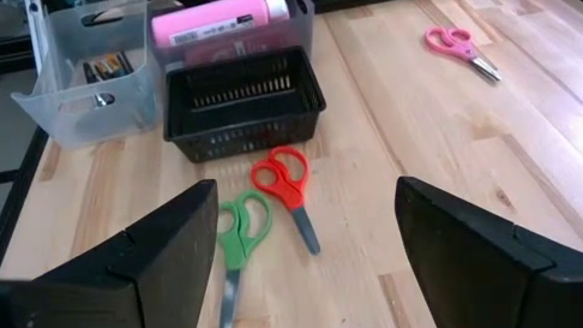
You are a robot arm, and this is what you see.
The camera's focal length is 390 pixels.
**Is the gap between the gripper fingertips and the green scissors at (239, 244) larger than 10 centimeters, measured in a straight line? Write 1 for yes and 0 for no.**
1

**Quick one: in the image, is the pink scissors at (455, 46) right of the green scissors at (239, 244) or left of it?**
Right

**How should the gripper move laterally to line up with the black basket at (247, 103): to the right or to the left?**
Left

